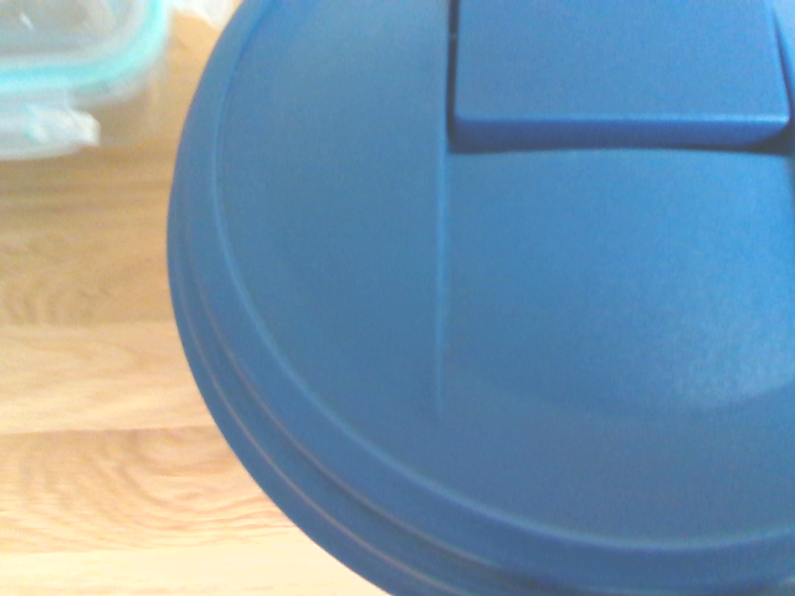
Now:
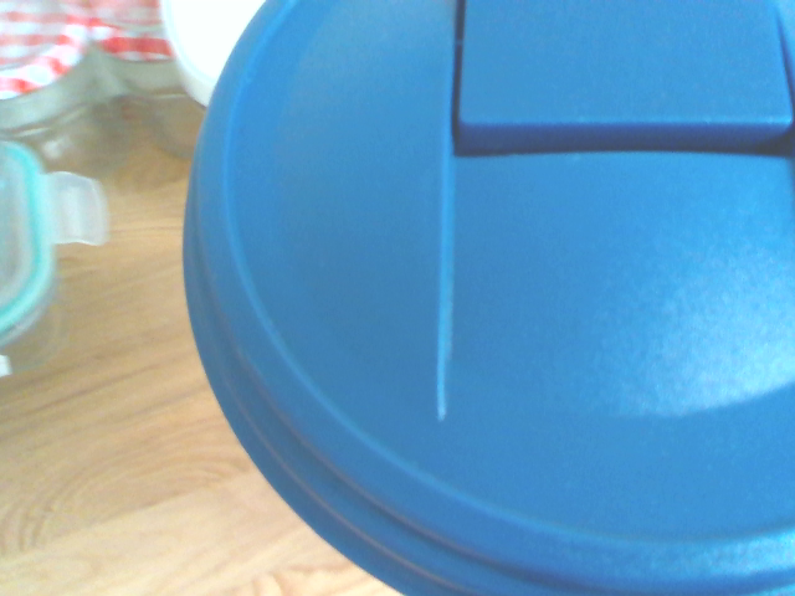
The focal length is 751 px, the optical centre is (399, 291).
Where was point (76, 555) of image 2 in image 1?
[124, 345]
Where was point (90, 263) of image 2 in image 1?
[200, 54]
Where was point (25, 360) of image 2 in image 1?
[116, 134]
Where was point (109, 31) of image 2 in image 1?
out of view
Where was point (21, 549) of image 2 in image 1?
[70, 324]
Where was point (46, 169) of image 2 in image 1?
out of view
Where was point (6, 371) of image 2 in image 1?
[93, 139]
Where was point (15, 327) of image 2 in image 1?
[113, 90]
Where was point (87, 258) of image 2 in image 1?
[198, 48]
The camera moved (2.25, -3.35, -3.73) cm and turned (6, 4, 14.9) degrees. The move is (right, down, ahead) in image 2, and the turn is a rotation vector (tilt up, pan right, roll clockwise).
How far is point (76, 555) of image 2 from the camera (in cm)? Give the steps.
Same point in image 1: (124, 345)
Lens distortion: small
With the camera's turn undone = (124, 345) rotated by (-6, -4, -14.9) degrees = (93, 506)
Parallax in y = 506 - 555 = -49 px
Pixels from centre = 506 - 291 = 215 px
Depth = (focal length * move down - pixels from centre * move ahead) / parallax = (751 * (-3.35) - 215 * (-3.73)) / (-49) = (-2515.85 - (-801.95)) / (-49) = -1713.9 / (-49) = 35.0 cm
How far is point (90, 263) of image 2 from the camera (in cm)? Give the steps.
Same point in image 1: (200, 54)
Lens distortion: small
With the camera's turn undone = (200, 54) rotated by (-6, -4, -14.9) degrees = (104, 198)
Parallax in y = 198 - 263 = -65 px
Pixels from centre = 198 - 291 = -93 px
Depth = (focal length * move down - pixels from centre * move ahead) / parallax = (751 * (-3.35) - (-93) * (-3.73)) / (-65) = (-2515.85 - 346.89) / (-65) = -2862.74 / (-65) = 44.0 cm
